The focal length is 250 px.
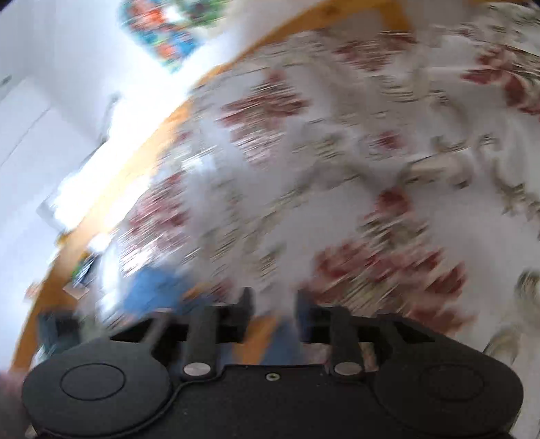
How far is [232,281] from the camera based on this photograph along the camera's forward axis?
324 mm

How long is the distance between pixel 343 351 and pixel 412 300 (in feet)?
0.46

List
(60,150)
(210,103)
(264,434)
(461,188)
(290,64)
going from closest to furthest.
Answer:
(264,434)
(461,188)
(290,64)
(210,103)
(60,150)

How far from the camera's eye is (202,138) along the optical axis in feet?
1.46

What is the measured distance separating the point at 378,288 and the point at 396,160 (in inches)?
4.84

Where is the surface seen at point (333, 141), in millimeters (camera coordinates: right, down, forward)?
(72, -90, 280)

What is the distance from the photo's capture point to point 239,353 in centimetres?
23.8

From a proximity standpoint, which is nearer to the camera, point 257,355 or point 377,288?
point 377,288

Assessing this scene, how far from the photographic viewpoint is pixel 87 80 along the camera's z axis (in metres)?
1.09

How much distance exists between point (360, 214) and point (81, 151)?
2.26m

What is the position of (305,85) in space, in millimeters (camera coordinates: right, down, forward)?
(54, -208, 359)

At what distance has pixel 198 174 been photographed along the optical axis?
0.44 m

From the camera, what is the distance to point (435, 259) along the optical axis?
17.9 cm

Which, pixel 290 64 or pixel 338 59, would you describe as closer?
pixel 338 59

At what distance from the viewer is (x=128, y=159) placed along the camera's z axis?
1.874 feet

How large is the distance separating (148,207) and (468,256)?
0.49 m

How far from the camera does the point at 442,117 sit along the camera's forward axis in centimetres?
19.7

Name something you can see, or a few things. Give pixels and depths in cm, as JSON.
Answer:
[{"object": "bedspread", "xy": [339, 151], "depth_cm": 27.0}, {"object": "pants", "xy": [150, 289], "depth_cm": 36.7}]
